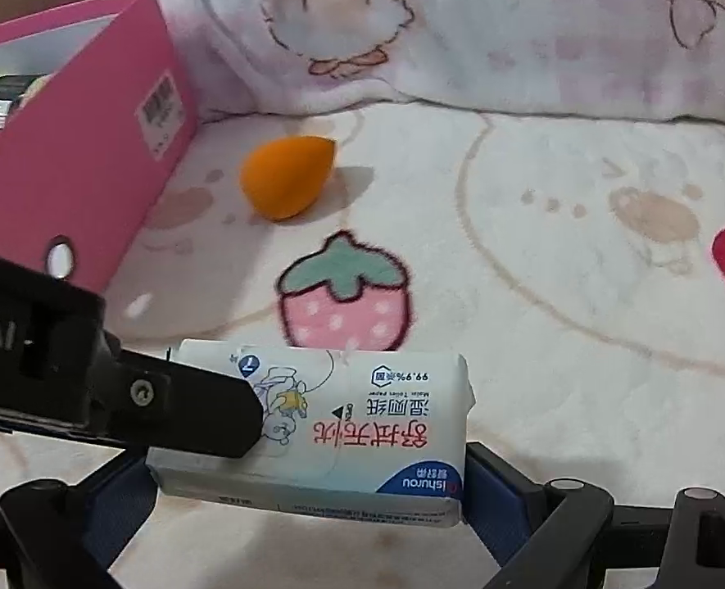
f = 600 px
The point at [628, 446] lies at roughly 20.5 cm from the camera.
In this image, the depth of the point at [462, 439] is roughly 13.0 cm.
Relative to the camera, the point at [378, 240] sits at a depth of 29.9 cm.
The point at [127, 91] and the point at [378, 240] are 16.4 cm apart.
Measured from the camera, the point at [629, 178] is 30.6 cm away.
